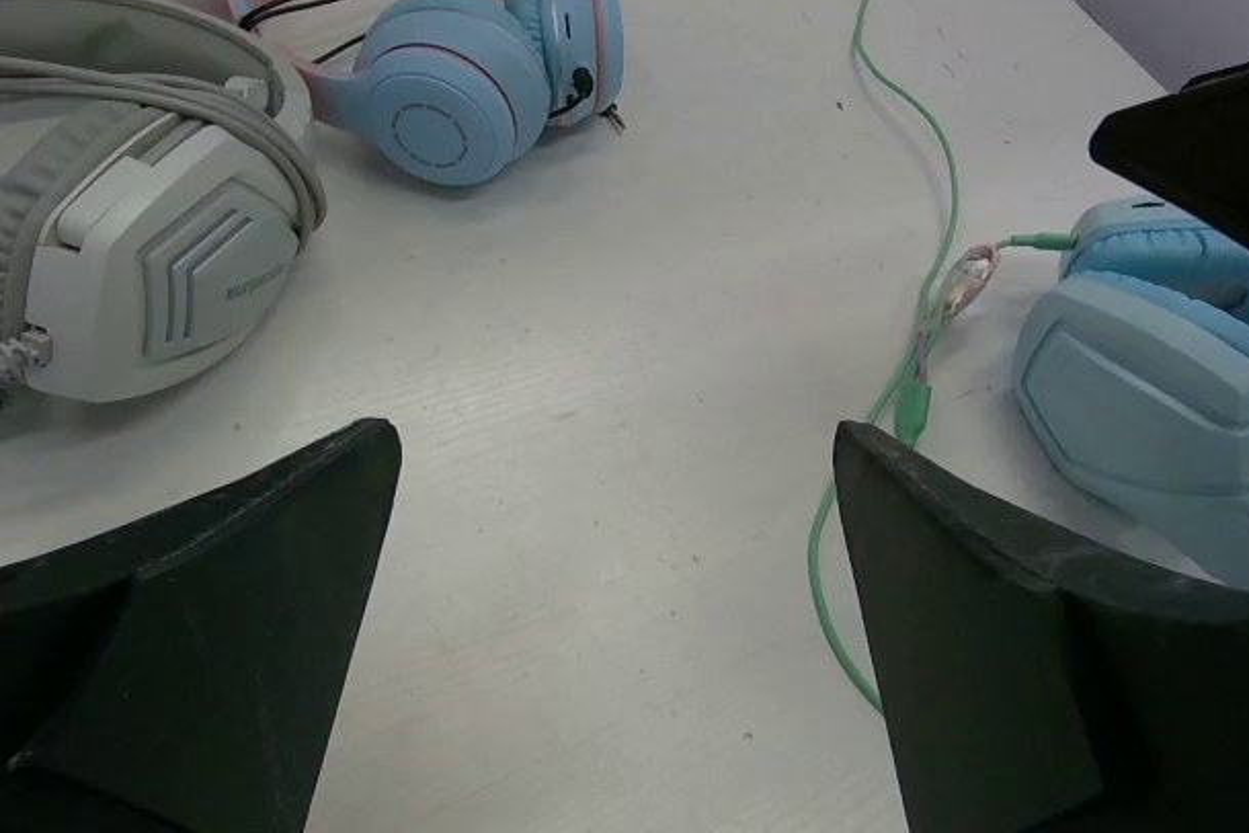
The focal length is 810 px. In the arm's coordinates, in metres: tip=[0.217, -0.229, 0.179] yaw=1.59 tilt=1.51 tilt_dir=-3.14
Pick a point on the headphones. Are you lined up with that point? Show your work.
Headphones: pixel (156, 216)
Where the gripper would land if lowered vertically: (499, 664)
Gap right in the picture: about -0.123 m
Gap up in the picture: about 0.094 m
Picture right, in the arm's axes = (cos(yaw), sin(yaw)) = (cos(1.59), sin(1.59)) = (-0.019, 1.000)
Picture up, in the arm's axes = (-sin(yaw), cos(yaw)) = (-1.000, -0.019)
Move = gap right * picture right + gap up * picture up = -0.123 * (-0.019, 1.000) + 0.094 * (-1.000, -0.019) = (-0.092, -0.125) m
Target = tip + move = (0.217, -0.229) + (-0.092, -0.125) = (0.125, -0.354) m
Distance to move = sqrt((-0.092)^2 + (-0.125)^2) = 0.155 m
Lined up (within 0.02 m)? 0.155 >= 0.02, so no
